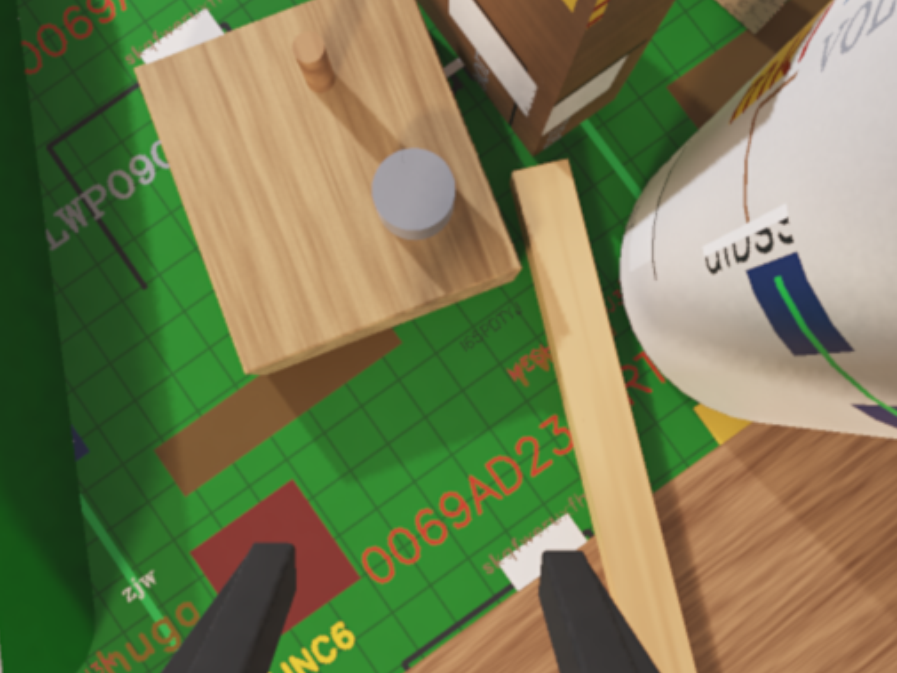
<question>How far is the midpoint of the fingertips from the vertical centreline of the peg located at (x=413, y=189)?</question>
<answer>7.2 cm</answer>
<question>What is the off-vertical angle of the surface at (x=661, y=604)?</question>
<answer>90 degrees</answer>
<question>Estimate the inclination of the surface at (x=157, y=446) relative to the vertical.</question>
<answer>90 degrees</answer>
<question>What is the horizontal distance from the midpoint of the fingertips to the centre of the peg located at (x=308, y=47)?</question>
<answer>10.4 cm</answer>
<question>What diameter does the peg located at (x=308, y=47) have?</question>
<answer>0.7 cm</answer>
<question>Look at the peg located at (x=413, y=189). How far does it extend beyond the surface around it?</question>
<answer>0.9 cm</answer>
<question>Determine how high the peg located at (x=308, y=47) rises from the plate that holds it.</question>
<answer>1.3 cm</answer>
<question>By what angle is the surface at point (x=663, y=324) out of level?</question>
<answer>90 degrees</answer>
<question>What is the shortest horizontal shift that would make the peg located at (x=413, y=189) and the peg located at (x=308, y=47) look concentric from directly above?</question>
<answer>3.6 cm</answer>
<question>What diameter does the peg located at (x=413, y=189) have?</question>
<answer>1.8 cm</answer>
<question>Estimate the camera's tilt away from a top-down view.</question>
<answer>5 degrees</answer>
